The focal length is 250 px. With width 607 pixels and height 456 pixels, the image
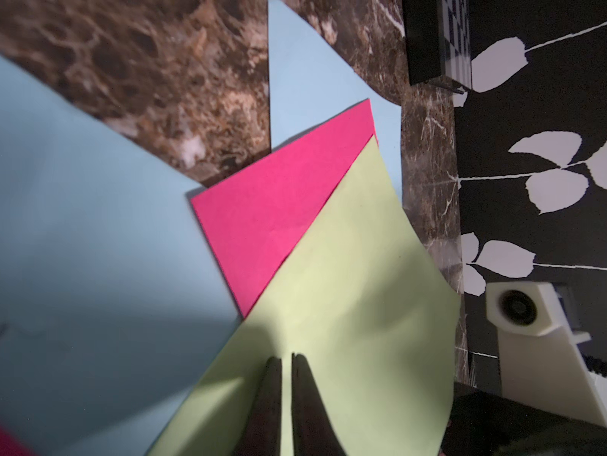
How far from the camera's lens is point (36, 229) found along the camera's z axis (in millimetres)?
45

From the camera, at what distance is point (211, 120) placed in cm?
7.7

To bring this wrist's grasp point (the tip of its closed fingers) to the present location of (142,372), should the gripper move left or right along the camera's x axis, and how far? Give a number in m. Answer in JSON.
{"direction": "left", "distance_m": 0.032}

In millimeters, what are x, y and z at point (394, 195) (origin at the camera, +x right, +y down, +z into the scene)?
(64, -22, 187)

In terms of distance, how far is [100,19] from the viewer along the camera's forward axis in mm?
54

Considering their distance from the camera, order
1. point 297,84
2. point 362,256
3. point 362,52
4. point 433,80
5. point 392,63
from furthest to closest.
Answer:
point 433,80, point 392,63, point 362,52, point 362,256, point 297,84

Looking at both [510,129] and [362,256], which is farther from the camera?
[510,129]

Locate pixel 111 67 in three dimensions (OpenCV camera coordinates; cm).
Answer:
(-4.5, -3.5, 5.5)

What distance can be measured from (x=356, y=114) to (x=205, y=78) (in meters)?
0.102

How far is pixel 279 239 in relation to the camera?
9.8cm

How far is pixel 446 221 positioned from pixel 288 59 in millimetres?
375

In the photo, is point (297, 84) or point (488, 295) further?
point (488, 295)

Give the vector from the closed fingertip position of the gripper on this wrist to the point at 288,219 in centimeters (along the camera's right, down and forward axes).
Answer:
(0.2, -5.1, 0.6)

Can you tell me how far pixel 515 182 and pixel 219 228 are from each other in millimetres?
646

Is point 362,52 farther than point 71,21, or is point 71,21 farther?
point 362,52

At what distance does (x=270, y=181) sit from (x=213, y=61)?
41 millimetres

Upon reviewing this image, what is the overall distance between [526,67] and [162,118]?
0.658 metres

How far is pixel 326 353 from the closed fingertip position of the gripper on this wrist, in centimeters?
2.8

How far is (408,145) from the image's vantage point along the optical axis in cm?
25.2

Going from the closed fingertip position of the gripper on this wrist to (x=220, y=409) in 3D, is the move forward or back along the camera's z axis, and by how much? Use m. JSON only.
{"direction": "back", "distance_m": 0.019}

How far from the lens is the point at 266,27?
0.318ft

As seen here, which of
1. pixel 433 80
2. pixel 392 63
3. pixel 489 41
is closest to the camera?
pixel 392 63

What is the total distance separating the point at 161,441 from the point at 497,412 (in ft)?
0.604

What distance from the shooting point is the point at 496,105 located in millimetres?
526

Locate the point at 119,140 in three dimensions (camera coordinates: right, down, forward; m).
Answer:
(-0.044, -0.020, 0.057)

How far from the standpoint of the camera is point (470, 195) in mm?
588

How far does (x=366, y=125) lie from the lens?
16.3cm
